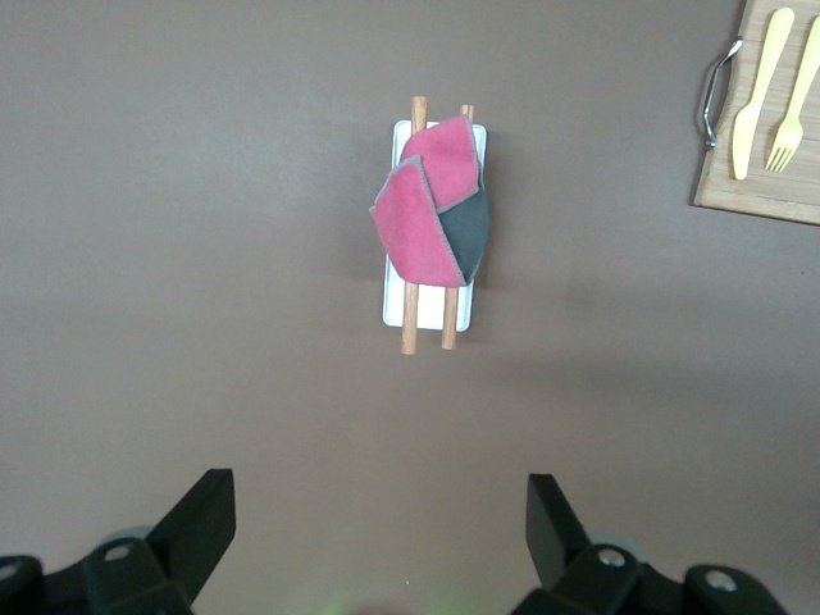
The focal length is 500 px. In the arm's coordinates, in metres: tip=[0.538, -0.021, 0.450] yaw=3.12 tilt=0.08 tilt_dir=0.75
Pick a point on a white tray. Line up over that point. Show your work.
White tray: pixel (428, 317)
Spot straight below the gripper: (427, 312)
Gap right in the picture ≈ 0.001 m
Gap up in the picture ≈ -0.006 m
Picture right, in the arm's axes = (cos(yaw), sin(yaw)) = (cos(3.12), sin(3.12)) = (-1.000, 0.022)
Picture up, in the arm's axes = (-sin(yaw), cos(yaw)) = (-0.022, -1.000)
Move = gap right * picture right + gap up * picture up = 0.001 * (-1.000, 0.022) + (-0.006) * (-0.022, -1.000) = (-0.001, 0.006) m
New position = tip + move = (0.538, -0.021) + (-0.001, 0.006) = (0.537, -0.015) m
Distance to move = sqrt((-0.001)^2 + 0.006^2) = 0.006 m
Lined up before moving (within 0.02 m)? 0.006 < 0.02, so yes
